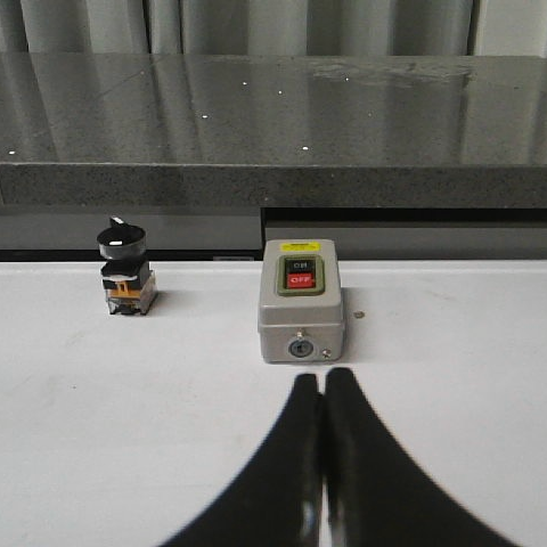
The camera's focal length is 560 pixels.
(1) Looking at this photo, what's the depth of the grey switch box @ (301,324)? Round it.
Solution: Around 38 cm.
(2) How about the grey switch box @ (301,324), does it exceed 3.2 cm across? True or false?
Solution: true
